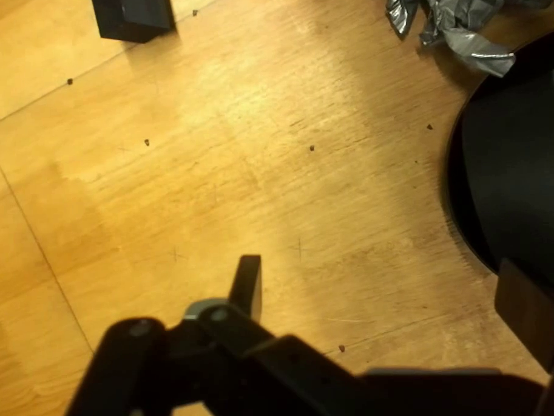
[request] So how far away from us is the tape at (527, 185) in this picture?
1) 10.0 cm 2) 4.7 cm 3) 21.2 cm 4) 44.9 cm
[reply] 3
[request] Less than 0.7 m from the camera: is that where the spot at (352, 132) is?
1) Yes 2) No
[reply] 1
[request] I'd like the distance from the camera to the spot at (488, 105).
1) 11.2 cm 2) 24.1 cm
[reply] 2
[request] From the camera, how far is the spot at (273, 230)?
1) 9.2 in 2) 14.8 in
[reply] 2
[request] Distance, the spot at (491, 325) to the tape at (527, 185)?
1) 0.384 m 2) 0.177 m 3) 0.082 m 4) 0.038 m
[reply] 2
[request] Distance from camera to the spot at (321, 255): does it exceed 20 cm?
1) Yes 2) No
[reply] 1
